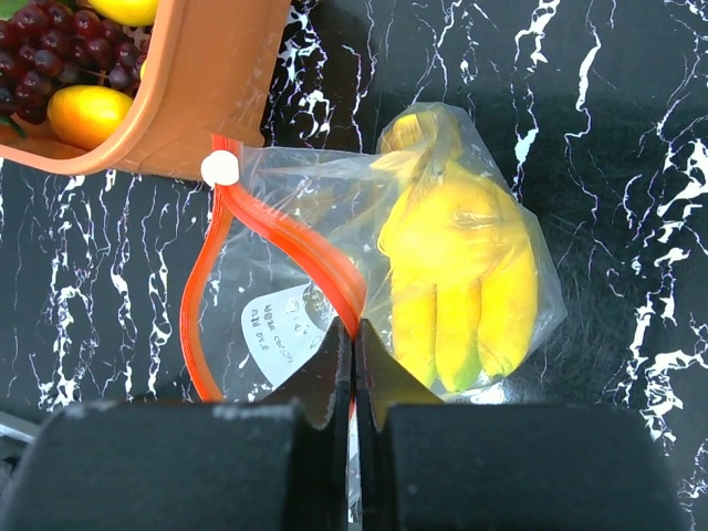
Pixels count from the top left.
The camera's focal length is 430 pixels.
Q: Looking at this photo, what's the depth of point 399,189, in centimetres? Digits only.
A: 28.3
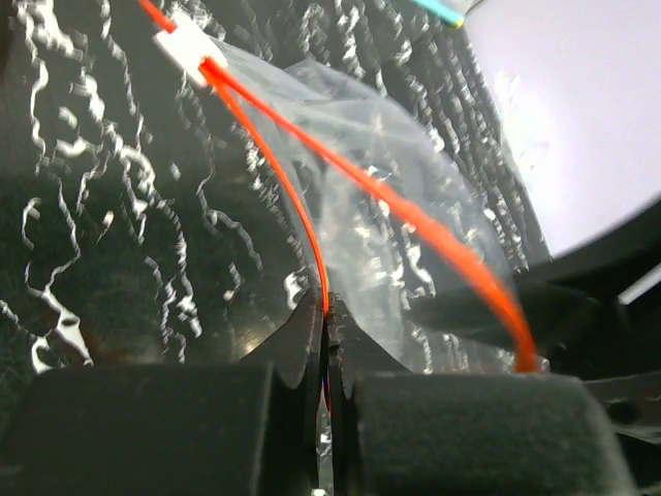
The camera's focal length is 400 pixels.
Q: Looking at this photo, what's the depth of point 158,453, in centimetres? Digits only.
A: 3.0
